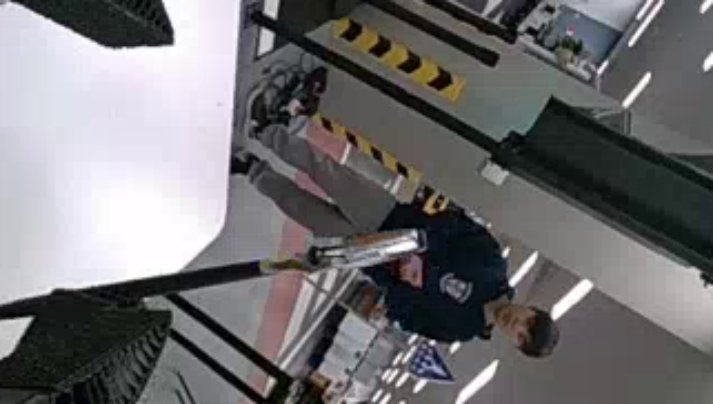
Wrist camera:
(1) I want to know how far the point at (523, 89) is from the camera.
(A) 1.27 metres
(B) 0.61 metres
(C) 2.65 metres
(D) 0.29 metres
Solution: C
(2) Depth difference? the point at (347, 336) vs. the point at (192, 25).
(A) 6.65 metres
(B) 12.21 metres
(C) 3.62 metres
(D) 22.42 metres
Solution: A
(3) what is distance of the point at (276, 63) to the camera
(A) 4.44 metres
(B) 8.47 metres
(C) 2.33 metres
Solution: C
